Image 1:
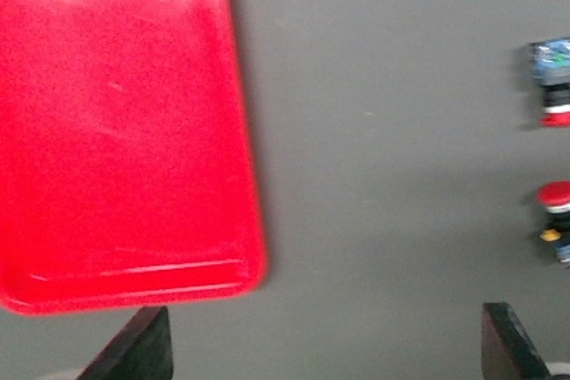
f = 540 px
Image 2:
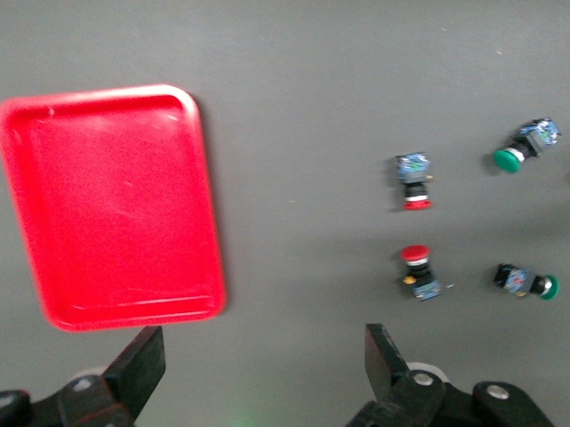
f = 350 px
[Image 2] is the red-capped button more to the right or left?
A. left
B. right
B. right
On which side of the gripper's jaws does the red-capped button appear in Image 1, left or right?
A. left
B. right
B. right
